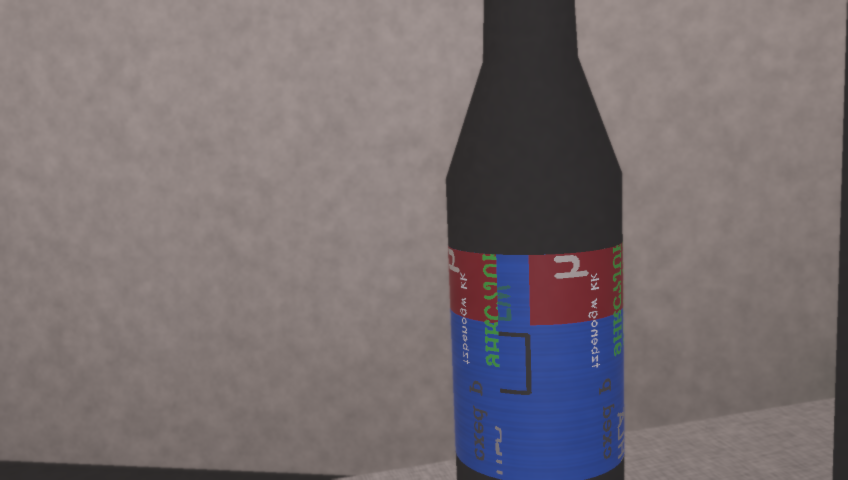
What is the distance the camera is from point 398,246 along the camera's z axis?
2.59 m

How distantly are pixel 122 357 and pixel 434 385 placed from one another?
114.2 centimetres

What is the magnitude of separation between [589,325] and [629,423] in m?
2.42

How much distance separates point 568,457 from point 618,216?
0.08m

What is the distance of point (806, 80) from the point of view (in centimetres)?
229.3

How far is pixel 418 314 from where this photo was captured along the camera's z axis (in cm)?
261.0

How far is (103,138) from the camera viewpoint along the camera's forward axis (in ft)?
8.96

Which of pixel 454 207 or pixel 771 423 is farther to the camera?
pixel 771 423

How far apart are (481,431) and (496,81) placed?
0.378 feet

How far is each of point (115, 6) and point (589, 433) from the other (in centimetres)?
277.2

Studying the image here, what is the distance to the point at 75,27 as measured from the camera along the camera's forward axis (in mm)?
2694

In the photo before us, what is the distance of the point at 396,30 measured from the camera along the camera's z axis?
2.49 m

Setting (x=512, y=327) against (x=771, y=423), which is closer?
(x=512, y=327)

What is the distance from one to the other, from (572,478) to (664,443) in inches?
15.61

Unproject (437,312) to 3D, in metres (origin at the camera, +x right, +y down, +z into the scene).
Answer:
(0.045, 0.239, 2.597)

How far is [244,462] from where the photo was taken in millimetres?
2807

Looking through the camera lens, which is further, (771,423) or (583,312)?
(771,423)

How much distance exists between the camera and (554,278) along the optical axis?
0.807 ft

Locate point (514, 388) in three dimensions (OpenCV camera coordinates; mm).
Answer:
(29, 48, 253)

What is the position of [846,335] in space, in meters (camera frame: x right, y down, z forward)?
(0.099, 0.022, 0.184)

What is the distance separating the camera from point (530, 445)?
0.833 ft
